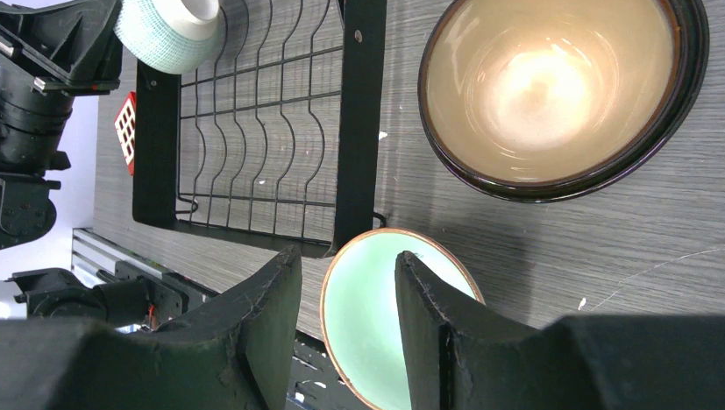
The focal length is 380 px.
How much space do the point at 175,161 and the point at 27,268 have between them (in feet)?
1.533

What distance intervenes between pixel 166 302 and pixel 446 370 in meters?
0.517

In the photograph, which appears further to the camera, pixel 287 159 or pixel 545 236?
pixel 287 159

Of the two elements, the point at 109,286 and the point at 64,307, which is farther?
the point at 109,286

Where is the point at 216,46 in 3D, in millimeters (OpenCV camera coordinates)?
(-166, -180, 429)

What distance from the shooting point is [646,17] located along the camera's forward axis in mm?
163

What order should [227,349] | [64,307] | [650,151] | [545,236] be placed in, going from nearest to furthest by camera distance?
[227,349]
[650,151]
[545,236]
[64,307]

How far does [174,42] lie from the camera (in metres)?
0.340

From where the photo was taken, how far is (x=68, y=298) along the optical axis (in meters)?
0.428

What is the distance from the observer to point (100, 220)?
2.105ft

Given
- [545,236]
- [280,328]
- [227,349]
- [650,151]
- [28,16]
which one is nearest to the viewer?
[227,349]

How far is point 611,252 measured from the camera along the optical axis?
220 mm

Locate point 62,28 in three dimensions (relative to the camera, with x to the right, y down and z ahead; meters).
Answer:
(-0.260, -0.153, 0.322)

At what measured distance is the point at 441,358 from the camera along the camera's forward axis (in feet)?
0.231

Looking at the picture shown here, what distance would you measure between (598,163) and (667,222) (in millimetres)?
79

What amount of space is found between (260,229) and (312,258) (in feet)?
0.253

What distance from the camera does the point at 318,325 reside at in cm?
35.2

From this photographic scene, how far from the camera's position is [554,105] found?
217 millimetres

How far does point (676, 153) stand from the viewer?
8.03 inches

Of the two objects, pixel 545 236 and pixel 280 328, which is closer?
pixel 280 328

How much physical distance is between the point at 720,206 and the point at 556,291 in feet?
0.300

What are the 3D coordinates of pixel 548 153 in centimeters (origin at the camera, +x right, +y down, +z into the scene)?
(10.2, -2.8, 21.0)

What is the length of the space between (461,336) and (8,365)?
56 millimetres
